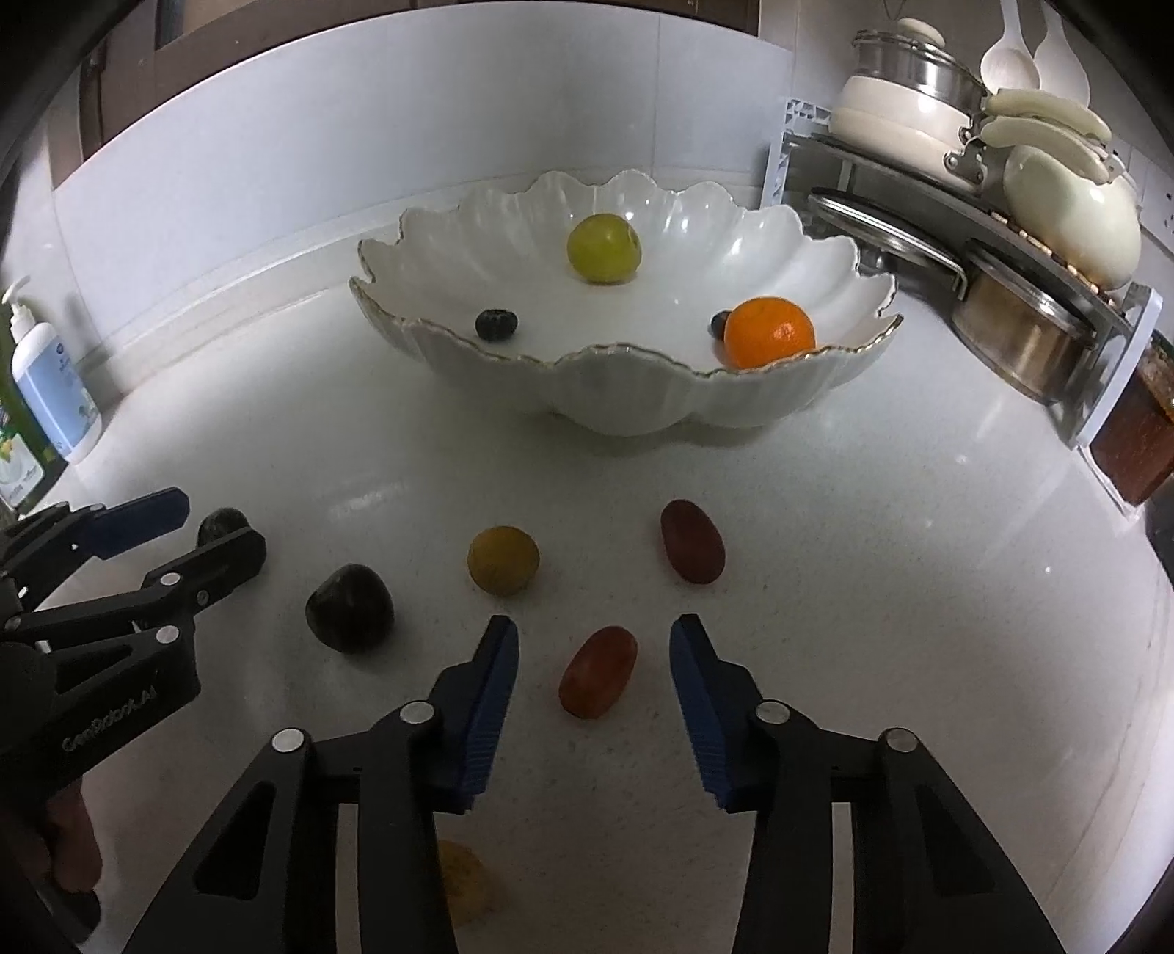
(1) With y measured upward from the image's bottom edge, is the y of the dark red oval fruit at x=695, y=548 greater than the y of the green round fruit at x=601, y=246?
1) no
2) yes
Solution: 1)
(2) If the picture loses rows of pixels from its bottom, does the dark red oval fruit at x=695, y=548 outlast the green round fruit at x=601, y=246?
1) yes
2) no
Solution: 2)
